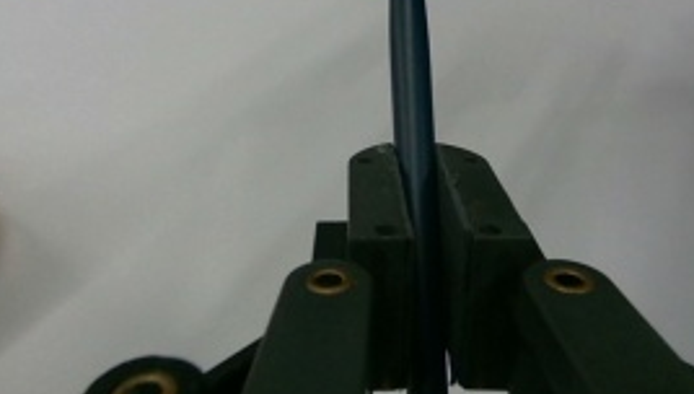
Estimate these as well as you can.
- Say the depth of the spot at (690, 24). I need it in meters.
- 0.358m
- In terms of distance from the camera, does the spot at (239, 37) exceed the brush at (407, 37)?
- yep
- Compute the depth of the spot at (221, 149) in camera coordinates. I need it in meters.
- 0.279m
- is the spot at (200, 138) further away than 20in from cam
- nope
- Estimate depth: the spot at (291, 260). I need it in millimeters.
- 231mm
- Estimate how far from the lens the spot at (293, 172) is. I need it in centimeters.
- 26.7cm
